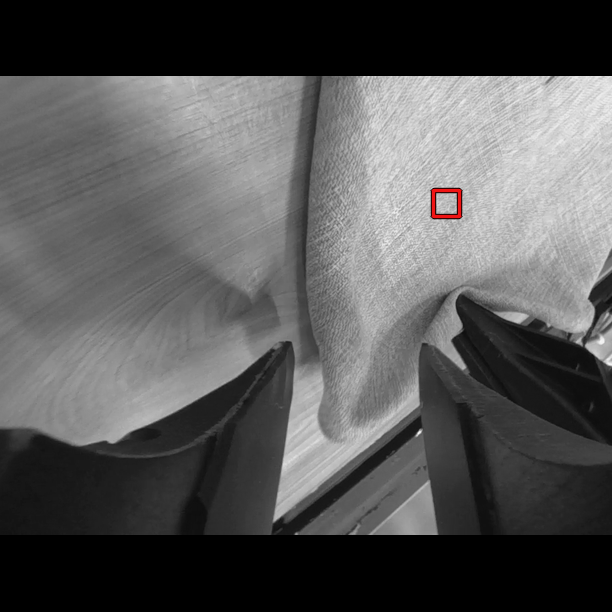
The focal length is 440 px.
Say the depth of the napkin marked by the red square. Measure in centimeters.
17.6 centimetres

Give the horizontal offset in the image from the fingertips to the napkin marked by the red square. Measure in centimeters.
Right: 3.6 centimetres

